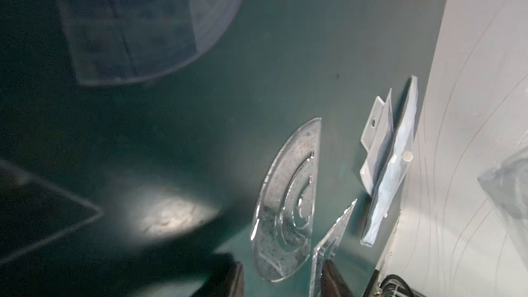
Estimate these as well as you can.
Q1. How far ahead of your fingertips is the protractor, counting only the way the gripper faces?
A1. Around 3.0 centimeters to go.

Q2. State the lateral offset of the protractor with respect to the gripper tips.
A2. Roughly 0.3 centimeters to the right.

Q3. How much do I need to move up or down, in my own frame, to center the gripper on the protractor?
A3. About 1.1 centimeters up.

